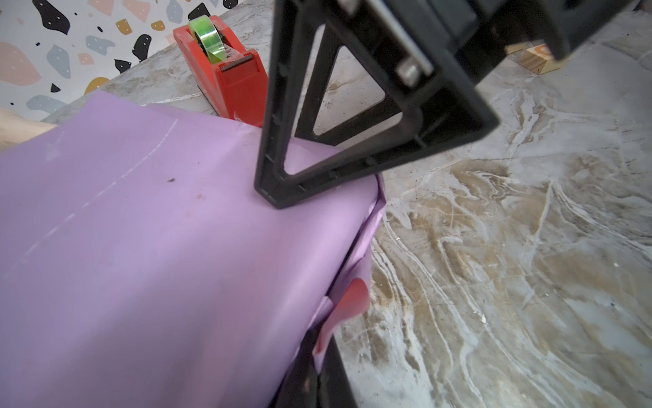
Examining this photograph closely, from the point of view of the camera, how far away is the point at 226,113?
23.1 cm

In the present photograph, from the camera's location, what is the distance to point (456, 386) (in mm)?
119

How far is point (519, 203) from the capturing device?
171 millimetres

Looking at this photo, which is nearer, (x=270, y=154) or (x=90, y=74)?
(x=270, y=154)

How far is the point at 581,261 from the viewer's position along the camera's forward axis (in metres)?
0.145

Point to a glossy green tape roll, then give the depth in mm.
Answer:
(207, 35), 239 mm

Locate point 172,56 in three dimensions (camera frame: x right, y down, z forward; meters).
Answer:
(-0.267, -0.268, 0.408)

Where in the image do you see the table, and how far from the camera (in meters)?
(511,247), 0.155 meters

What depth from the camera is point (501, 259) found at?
0.151m

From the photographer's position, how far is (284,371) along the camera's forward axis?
0.227ft

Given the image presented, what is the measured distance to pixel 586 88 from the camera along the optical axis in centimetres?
23.2

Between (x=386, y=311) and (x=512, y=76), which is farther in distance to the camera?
(x=512, y=76)

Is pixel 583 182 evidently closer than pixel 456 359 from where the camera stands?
No

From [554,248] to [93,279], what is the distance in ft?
0.808

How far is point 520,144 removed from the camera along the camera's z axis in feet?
0.664

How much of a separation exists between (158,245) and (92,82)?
51.5cm

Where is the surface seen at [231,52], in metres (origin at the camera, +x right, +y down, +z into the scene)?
(-0.088, -0.150, 0.223)

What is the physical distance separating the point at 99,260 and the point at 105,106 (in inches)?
4.62

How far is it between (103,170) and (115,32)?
48.1 cm

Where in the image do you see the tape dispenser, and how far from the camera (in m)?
[232, 81], 0.212 m
